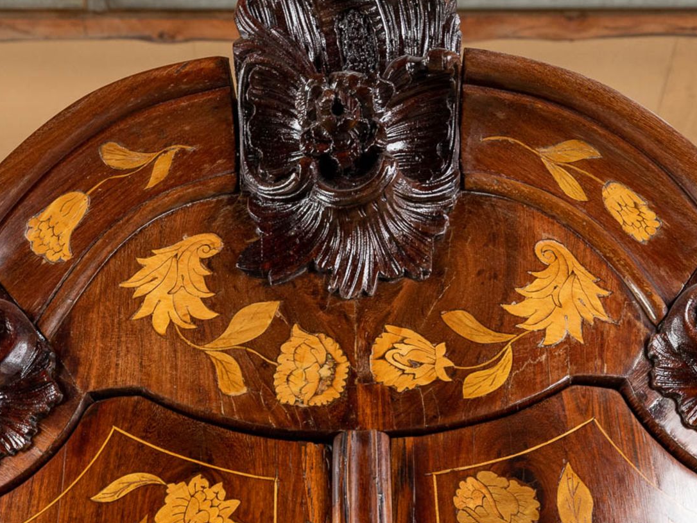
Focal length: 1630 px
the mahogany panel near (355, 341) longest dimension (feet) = 1.7
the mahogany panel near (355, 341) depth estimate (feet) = 4.7
